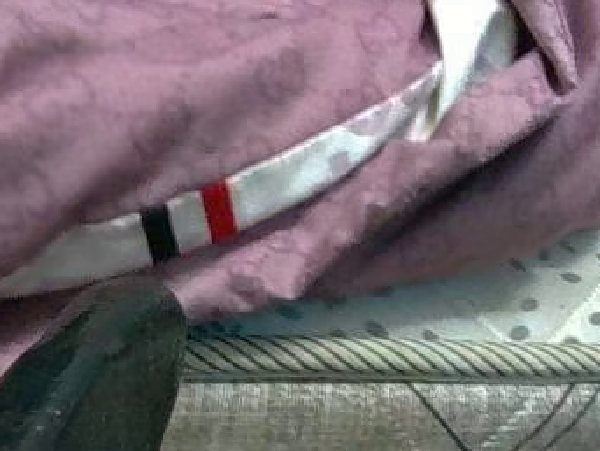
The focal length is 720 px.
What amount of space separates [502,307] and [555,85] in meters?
0.074

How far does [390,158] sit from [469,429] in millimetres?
88

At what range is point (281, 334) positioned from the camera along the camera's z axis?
0.199 metres

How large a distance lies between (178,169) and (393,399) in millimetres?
88

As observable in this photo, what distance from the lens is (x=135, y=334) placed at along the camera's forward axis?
0.083 metres

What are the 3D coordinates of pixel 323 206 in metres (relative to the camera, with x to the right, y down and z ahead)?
(0.006, -0.004, 0.178)

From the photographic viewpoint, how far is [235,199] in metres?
0.178

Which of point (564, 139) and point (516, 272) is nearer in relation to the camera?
point (564, 139)

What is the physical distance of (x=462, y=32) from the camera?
0.192 metres

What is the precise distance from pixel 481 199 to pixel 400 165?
0.029 m

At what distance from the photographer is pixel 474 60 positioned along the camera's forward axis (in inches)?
7.38

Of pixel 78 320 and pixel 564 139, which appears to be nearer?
pixel 78 320

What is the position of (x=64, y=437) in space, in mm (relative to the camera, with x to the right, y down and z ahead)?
(-21, 19, 64)

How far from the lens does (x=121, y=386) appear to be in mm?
78

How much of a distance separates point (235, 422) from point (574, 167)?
0.394 feet

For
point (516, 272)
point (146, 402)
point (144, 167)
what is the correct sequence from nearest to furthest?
point (146, 402) → point (144, 167) → point (516, 272)

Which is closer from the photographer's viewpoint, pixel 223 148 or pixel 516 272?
pixel 223 148

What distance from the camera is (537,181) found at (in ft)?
0.643

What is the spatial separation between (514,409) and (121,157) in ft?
0.443

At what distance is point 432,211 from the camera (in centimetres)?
19.0

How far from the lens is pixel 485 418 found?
0.684 feet

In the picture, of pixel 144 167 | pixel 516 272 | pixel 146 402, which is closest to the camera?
pixel 146 402

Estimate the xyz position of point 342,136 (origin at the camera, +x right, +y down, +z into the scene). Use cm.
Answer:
(1.1, -2.2, 18.1)
